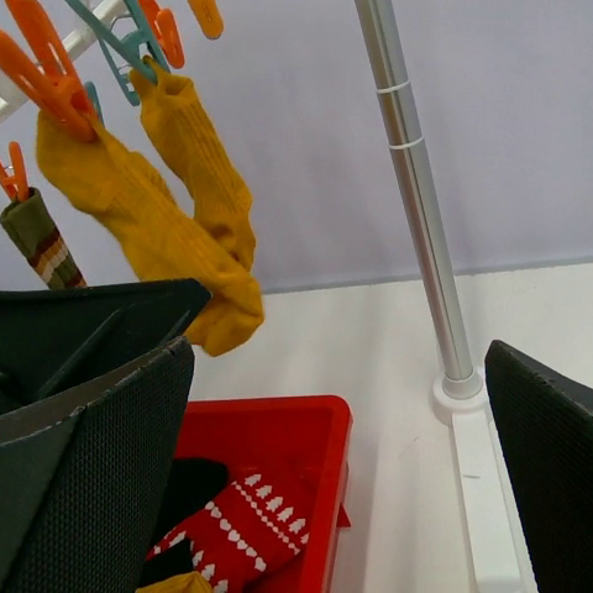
If you want to line up with the orange clip located at (54, 89), is it a left or a right move? Answer in JSON. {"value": "left"}
how far is the hand from the yellow sock located at (110, 182) at the finger tips
Give it in mm. Answer in JSON. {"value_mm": 145}
Along the tool's pointing axis, how far past the tip is the orange clip located at (54, 89) in mm? Answer in JSON. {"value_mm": 108}
